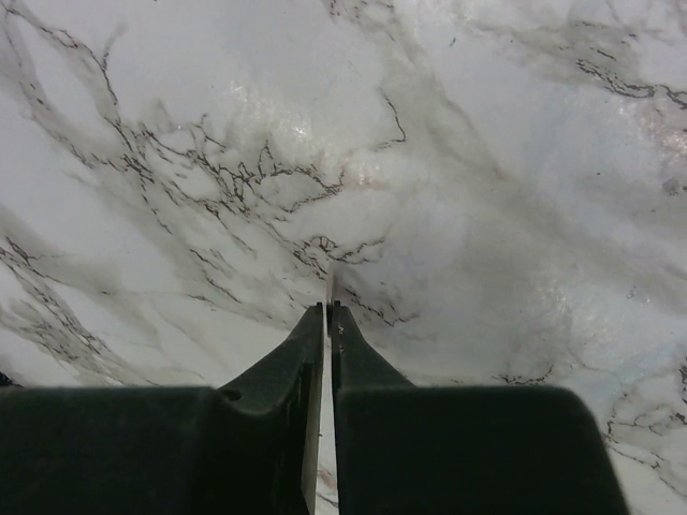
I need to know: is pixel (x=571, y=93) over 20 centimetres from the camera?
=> no
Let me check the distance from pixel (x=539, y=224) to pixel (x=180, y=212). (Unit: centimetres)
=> 13.2 centimetres
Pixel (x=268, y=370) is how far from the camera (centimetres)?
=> 8.8 centimetres
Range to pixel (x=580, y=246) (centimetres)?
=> 13.2 centimetres
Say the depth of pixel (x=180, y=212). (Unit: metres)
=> 0.168 metres
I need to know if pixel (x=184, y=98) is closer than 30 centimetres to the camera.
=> yes
